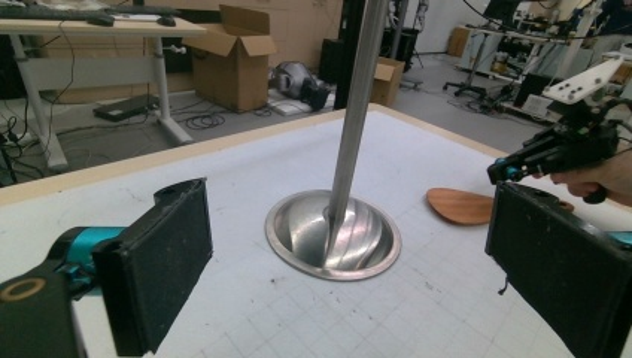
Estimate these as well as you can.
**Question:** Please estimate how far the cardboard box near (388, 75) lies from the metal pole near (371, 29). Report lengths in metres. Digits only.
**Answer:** 2.67

